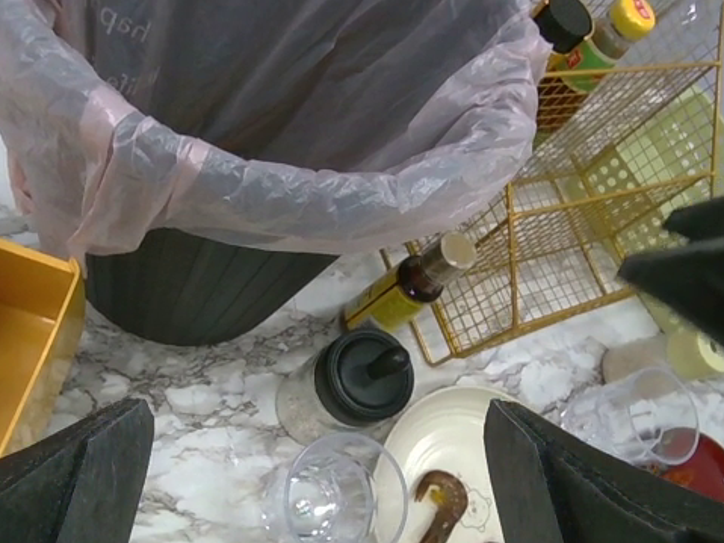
1. Which side of the yellow cap @ <632, 15> is the sauce bottle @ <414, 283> on in the image, left or right?
left
2. Will the fingertips stop short of the sauce bottle if the gripper is pushed forward 5 inches? (Y/N)
Y
3. Tell me whether the sauce bottle needs to go down or up in the image to reach the yellow cap @ <632, 15>.
up
